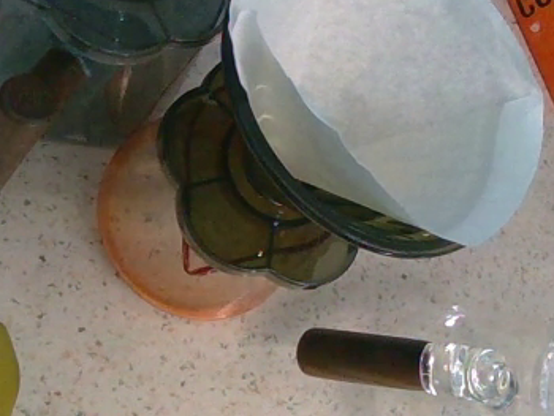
> In a right-to-left scan of the image, is the brown handle met before or after the midpoint?
Before.
> The brown handle would fall on which page of a book spread, right or left, if the image is printed mirrored?
Left.
